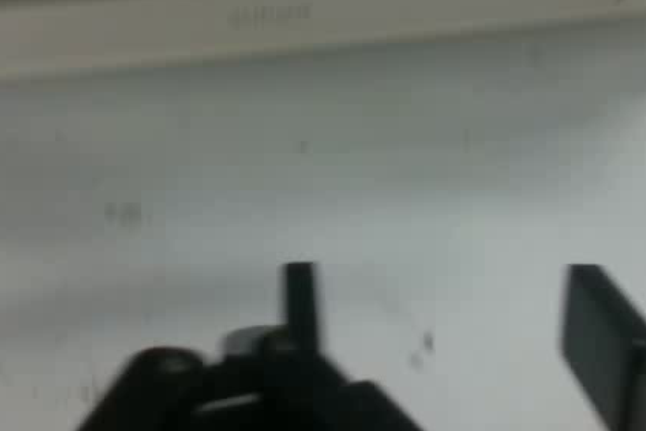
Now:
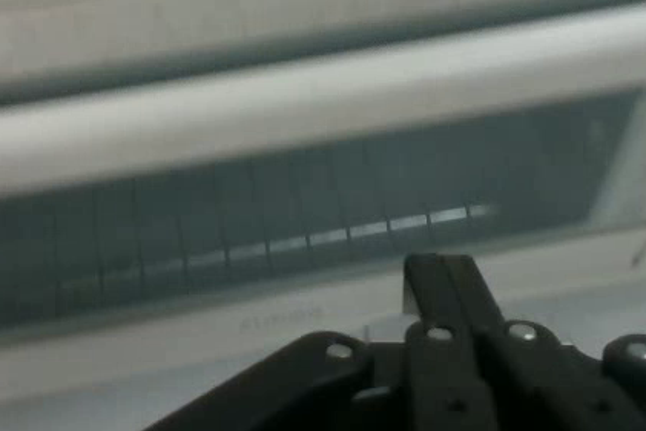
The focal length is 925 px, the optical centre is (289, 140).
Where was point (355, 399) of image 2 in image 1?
moved
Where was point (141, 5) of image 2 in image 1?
out of view
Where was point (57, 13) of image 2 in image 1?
out of view
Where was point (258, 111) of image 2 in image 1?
out of view
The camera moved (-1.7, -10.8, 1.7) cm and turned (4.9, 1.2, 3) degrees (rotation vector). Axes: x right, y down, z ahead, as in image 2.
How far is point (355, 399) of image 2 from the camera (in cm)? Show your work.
Same point in image 1: it moved, so can't triangulate
Depth ≈ 13.2 cm
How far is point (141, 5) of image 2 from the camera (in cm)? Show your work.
Same point in image 1: out of view, so can't triangulate
Depth ≈ 29.8 cm
